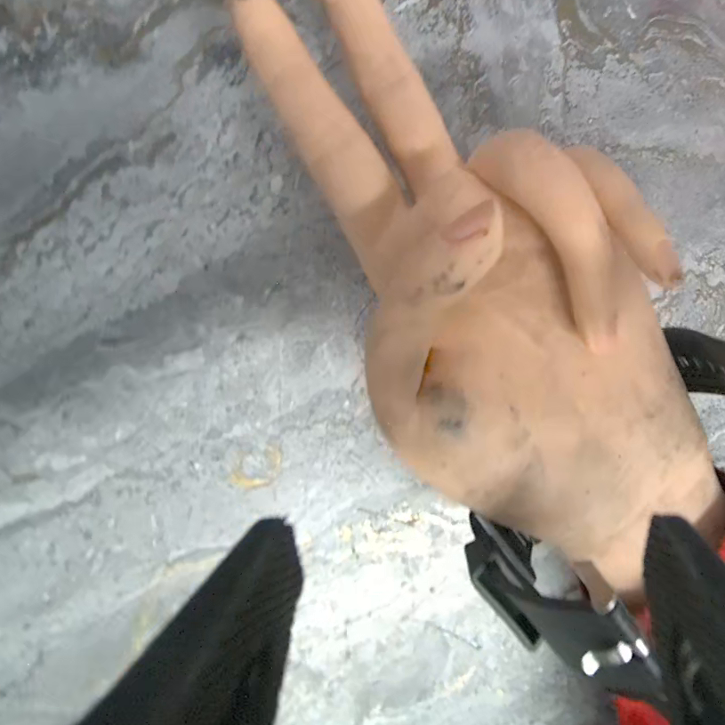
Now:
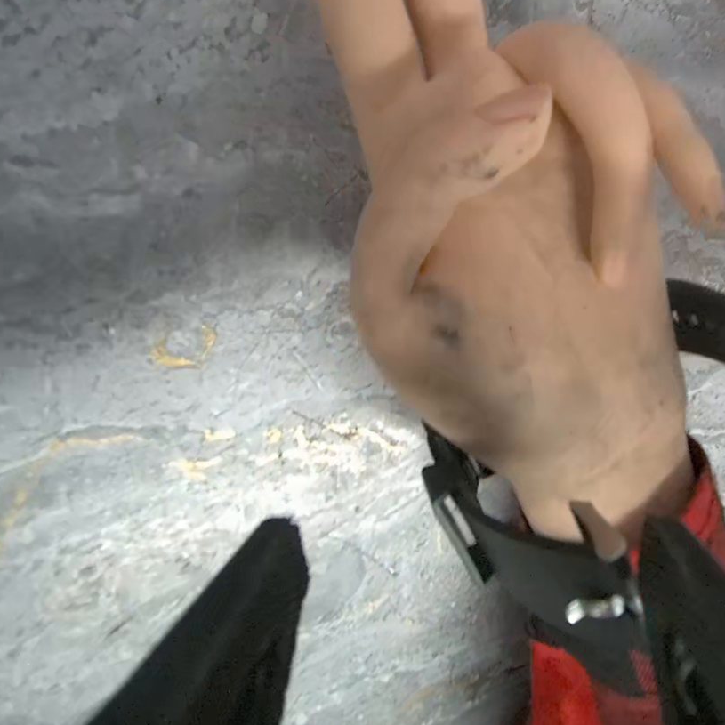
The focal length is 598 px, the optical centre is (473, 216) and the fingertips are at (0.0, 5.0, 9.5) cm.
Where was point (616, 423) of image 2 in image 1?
[635, 475]
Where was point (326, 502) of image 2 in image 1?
[402, 587]
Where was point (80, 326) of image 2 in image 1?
[171, 467]
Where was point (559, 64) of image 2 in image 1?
[513, 172]
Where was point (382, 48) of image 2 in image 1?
[366, 192]
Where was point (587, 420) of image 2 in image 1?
[603, 477]
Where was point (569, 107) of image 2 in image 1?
[528, 206]
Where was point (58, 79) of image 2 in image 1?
[127, 271]
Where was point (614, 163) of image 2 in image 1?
[572, 248]
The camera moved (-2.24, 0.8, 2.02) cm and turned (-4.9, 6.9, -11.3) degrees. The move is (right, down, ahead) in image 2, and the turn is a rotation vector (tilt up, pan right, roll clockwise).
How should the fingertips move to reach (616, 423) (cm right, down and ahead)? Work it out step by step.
In image 1: (635, 475)
Lens distortion: small
Corrected for the turn = (635, 475) rotated by (4.9, -6.9, 11.3) degrees = (510, 430)
Shift in x = 510 - 616 = -106 px
Pixels from centre = 510 - 473 = 37 px
Depth = (focal length · move right - pixels from centre · move ahead) / shift = (598 · (-2.24) - 37 · 2.02) / (-106) = (-1339.52 - 74.74) / (-106) = -1414.26 / (-106) = 13.3 cm
Right of the camera ≈ 3.2 cm
Down from the camera ≈ 4.3 cm
Offset = (right, down, depth) - fingertips = (3.2, 4.3, 13.3) - (0.0, 5.0, 9.5) = (3.2, -0.7, 3.8) cm
Between the fingers? no
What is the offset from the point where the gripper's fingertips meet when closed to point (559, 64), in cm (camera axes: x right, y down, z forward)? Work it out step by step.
In image 1: (513, 172)
Lens distortion: small
Corrected for the turn = (513, 172) rotated by (4.9, -6.9, 11.3) degrees = (454, 122)
Shift in x = 454 - 559 = -105 px
Pixels from centre = 454 - 473 = -19 px
Depth = (focal length · move right - pixels from centre · move ahead) / shift = (598 · (-2.24) - (-19) · 2.02) / (-105) = (-1339.52 - (-38.38)) / (-105) = -1301.14 / (-105) = 12.4 cm
Right of the camera ≈ 1.8 cm
Down from the camera ≈ -2.9 cm
Offset = (right, down, depth) - fingertips = (1.8, -2.9, 12.4) - (0.0, 5.0, 9.5) = (1.8, -7.9, 2.9) cm
Between the fingers? no
